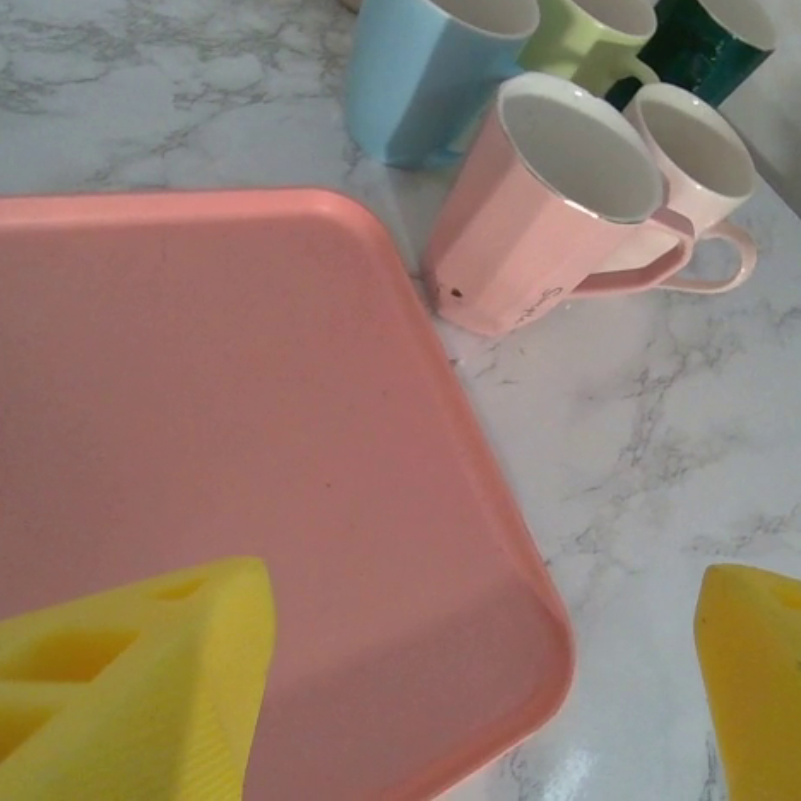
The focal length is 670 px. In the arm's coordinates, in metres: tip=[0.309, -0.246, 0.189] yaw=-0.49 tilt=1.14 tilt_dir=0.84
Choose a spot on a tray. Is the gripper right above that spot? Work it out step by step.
Tray: at (192, 408)
Going straight down, the gripper lands at: (259, 715)
Error right in the picture ≈ -0.046 m
Error up in the picture ≈ 0.108 m
Picture right, in the arm's axes = (cos(yaw), sin(yaw)) = (cos(-0.49), sin(-0.49)) = (0.882, -0.471)
Picture up, in the arm's axes = (-sin(yaw), cos(yaw)) = (0.471, 0.882)
Move = error right · picture right + error up · picture up = -0.046 · (0.882, -0.471) + 0.108 · (0.471, 0.882) = (0.010, 0.117) m
Goal = tip + move = (0.309, -0.246) + (0.010, 0.117) = (0.319, -0.129) m
Distance to move = √(0.010² + 0.117²) = 0.117 m
Lined up (within 0.02 m)? 0.117 ≥ 0.02, so no
